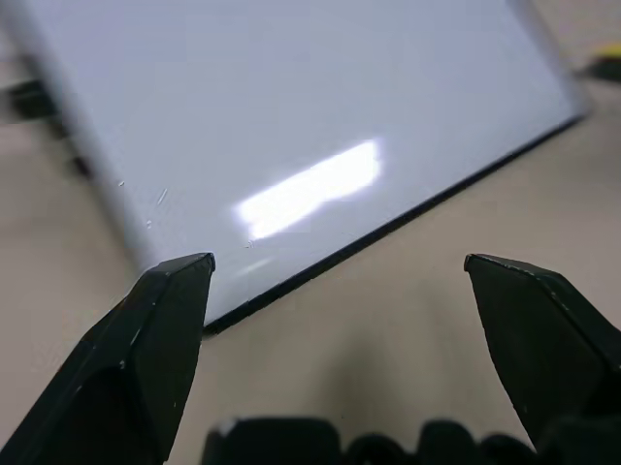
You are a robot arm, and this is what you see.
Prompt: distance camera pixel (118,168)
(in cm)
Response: approximately 17.9cm

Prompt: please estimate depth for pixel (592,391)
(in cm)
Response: approximately 6.1cm

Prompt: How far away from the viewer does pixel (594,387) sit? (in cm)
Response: approximately 6.0cm

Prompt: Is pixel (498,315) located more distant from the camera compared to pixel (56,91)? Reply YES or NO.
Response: NO

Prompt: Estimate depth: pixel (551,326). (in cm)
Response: approximately 6.9cm

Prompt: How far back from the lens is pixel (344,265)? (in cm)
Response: approximately 20.0cm

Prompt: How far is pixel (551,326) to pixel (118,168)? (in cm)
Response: approximately 18.0cm

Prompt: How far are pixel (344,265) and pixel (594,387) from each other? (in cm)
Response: approximately 14.2cm

